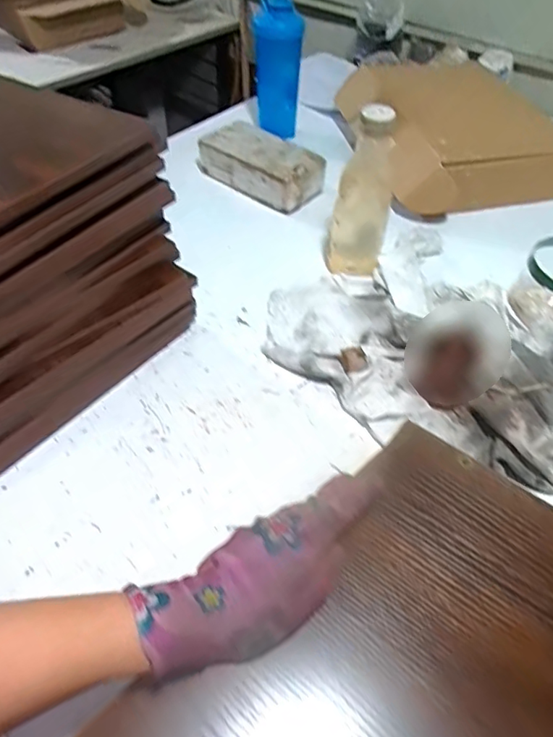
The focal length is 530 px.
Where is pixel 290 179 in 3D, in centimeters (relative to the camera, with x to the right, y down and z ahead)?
(2.2, -29.9, 83.8)

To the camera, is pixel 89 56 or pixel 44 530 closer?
pixel 44 530

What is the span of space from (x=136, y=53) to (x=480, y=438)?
140.9 centimetres

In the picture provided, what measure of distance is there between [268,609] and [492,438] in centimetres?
35.0

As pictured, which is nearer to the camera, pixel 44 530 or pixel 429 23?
pixel 44 530

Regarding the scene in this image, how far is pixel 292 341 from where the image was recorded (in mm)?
672

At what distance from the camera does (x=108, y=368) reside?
1.924 feet

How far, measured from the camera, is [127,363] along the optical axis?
61.5 cm

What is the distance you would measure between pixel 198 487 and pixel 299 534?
0.196 m

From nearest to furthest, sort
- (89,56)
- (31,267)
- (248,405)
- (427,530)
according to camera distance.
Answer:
(427,530) → (31,267) → (248,405) → (89,56)

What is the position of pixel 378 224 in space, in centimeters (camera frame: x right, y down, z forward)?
(13.7, -19.2, 70.7)

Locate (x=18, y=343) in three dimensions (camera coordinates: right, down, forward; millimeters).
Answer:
(-237, -23, 488)

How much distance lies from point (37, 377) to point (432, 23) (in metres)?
1.236

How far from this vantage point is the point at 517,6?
1.188 metres

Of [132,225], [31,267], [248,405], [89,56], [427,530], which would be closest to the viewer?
[427,530]

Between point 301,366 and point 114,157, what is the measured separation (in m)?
0.300

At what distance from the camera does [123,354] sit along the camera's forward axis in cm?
59.9

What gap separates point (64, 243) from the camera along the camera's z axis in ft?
1.547

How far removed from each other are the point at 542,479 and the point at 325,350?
0.266 meters

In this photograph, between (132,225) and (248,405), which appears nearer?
(132,225)

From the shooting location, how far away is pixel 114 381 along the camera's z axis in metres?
0.611

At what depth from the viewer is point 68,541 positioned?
49.2 cm

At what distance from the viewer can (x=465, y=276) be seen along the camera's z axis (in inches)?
37.13
